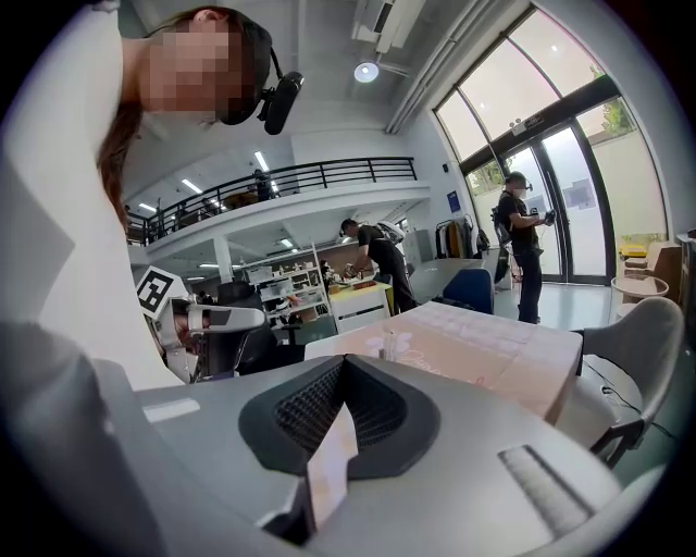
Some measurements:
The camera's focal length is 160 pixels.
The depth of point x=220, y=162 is 3.759 metres.
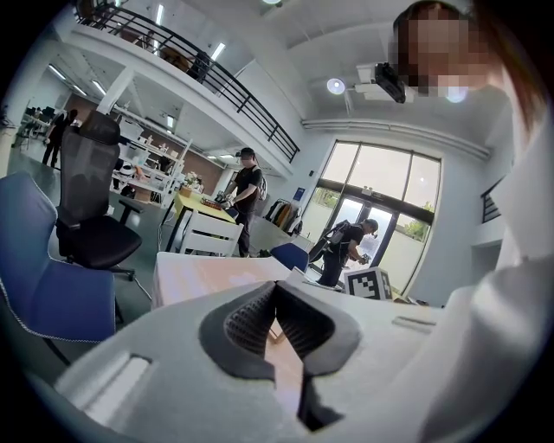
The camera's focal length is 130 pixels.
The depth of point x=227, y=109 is 2.377 metres.
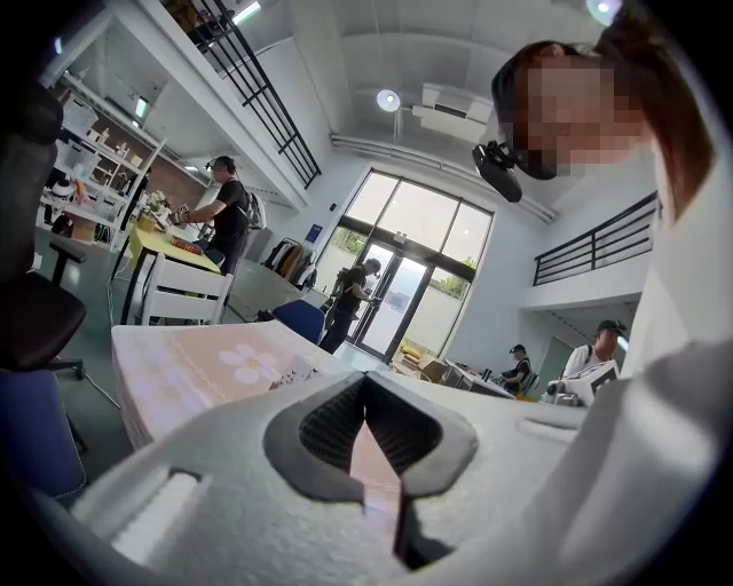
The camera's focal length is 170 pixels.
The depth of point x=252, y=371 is 0.393 metres.
